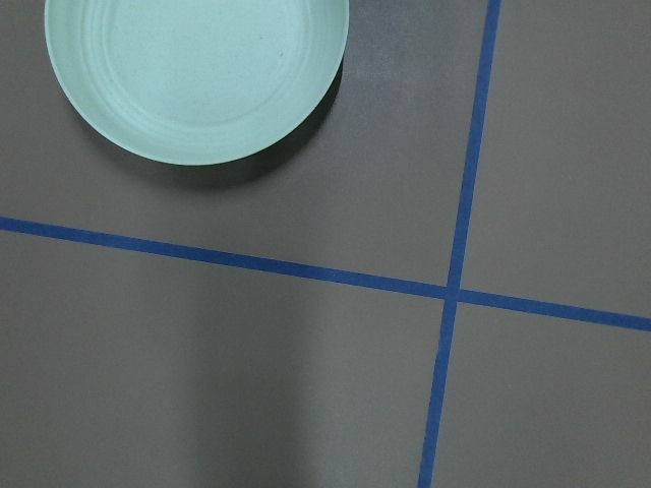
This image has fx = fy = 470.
[request] Tell me the distance from the viewpoint to the point at (586, 446).
(1) 1.502 meters
(2) 0.361 meters
(3) 0.736 meters
[reply] (2) 0.361 meters
[request] Checking: how far is the point at (198, 236) from the point at (50, 467)?
(1) 0.100 meters
(2) 0.214 meters
(3) 0.047 meters
[reply] (2) 0.214 meters
[request] Estimate depth: the point at (492, 307).
(1) 0.647 meters
(2) 0.367 meters
[reply] (2) 0.367 meters
[request] Along the viewing direction, how far away is the point at (33, 416)?
(1) 0.367 meters
(2) 0.543 meters
[reply] (1) 0.367 meters
[request] Where along the depth axis is the point at (198, 236), counting from the camera?
(1) 0.242 meters
(2) 0.573 meters
(3) 0.883 meters
(4) 0.372 meters
[reply] (4) 0.372 meters
